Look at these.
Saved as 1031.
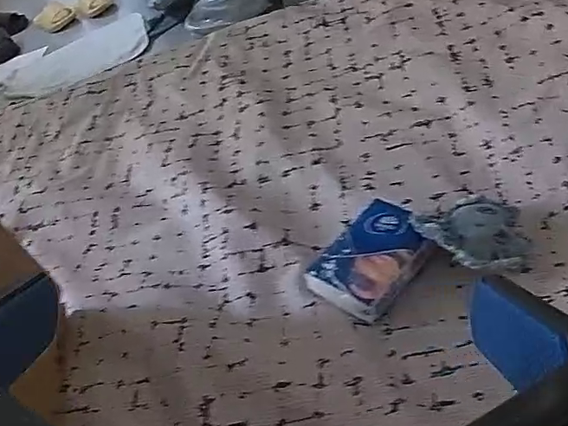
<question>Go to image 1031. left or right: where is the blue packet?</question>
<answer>Right</answer>
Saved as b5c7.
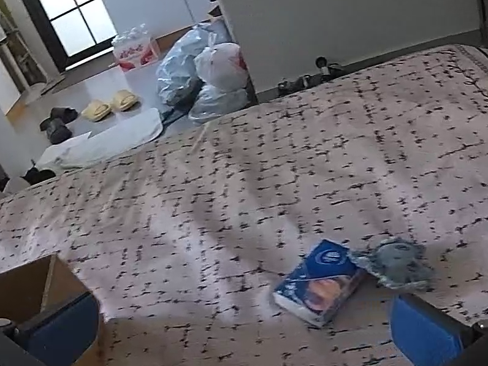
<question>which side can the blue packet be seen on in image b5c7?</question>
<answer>Right</answer>
